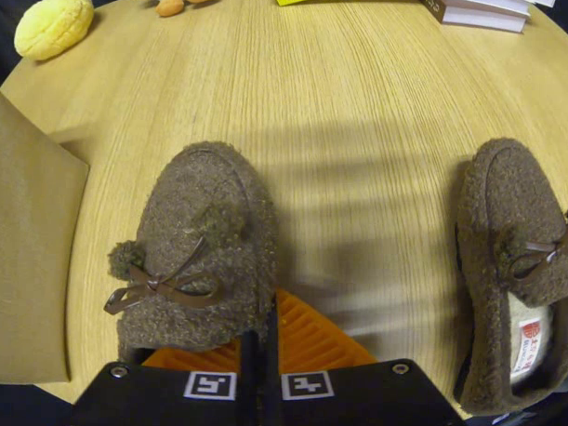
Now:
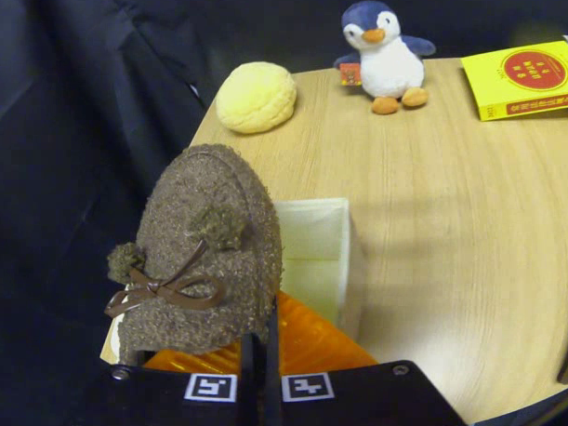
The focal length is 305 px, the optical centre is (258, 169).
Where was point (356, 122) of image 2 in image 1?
[146, 30]
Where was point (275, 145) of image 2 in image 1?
[61, 67]
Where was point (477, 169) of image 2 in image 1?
[256, 51]
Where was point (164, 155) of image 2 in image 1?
hidden
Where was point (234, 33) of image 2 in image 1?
out of view
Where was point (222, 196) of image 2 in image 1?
moved
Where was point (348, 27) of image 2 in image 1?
out of view
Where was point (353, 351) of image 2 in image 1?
on the gripper
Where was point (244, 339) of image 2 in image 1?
on the gripper
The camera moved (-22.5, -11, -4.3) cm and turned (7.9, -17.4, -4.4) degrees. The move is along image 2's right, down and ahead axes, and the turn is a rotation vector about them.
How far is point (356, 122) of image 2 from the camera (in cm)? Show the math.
Same point in image 1: (146, 30)
Lens distortion: too large to triangulate
Depth by eye ≈ 54.8 cm
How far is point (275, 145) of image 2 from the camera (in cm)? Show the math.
Same point in image 1: (61, 67)
Lens distortion: too large to triangulate
Depth by eye ≈ 59.4 cm
